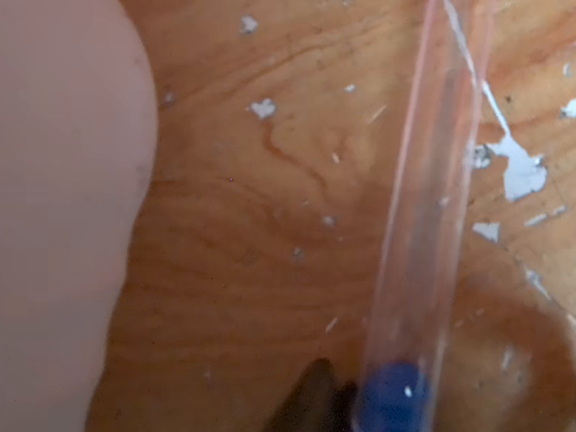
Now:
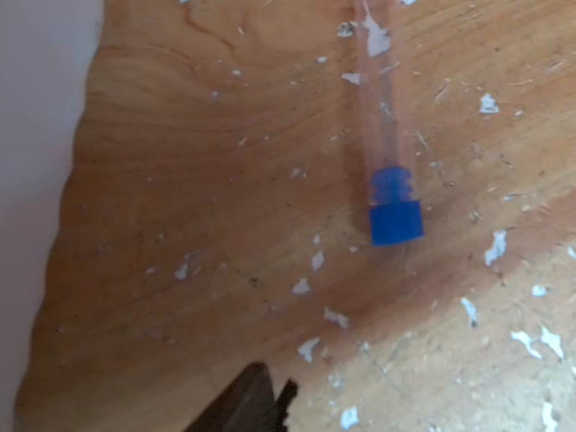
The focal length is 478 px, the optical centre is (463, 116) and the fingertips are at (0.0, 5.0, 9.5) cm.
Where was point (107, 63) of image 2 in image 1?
[162, 205]
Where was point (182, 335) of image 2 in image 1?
out of view
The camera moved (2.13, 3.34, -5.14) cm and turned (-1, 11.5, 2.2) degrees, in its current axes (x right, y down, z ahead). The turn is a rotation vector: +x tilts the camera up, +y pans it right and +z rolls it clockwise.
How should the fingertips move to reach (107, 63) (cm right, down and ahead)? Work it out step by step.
Same point in image 1: (162, 205)
Lens distortion: small
Corrected for the turn = (162, 205) rotated by (1, -11.5, -2.2) degrees = (12, 226)
Shift in y = 226 - 63 = 163 px
Pixels from centre = 226 - 116 = 110 px
Depth = (focal length * move down - pixels from centre * move ahead) / shift = (478 * 3.34 - 110 * (-5.14)) / 163 = (1596.52 - (-565.4)) / 163 = 2161.92 / 163 = 13.3 cm
Right of the camera = (x - centre x) * depth / focal length = (107 - 463) * 13.3 / 478 = -9.9 cm
Down from the camera = (y - centre y) * depth / focal length = (63 - 116) * 13.3 / 478 = -1.5 cm
Offset = (right, down, depth) - fingertips = (-9.9, -1.5, 13.3) - (0.0, 5.0, 9.5) = (-9.9, -6.5, 3.8) cm
Between the fingers? no
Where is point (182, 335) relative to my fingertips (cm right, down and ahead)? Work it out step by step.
Same point in image 1: out of view, so can't triangulate
Estimated depth: about 13.4 cm
Right of the camera: about -7.9 cm
Down from the camera: about 5.8 cm
Offset = (right, down, depth) - fingertips = (-7.9, 5.8, 13.4) - (0.0, 5.0, 9.5) = (-7.9, 0.8, 3.9) cm
Between the fingers? no
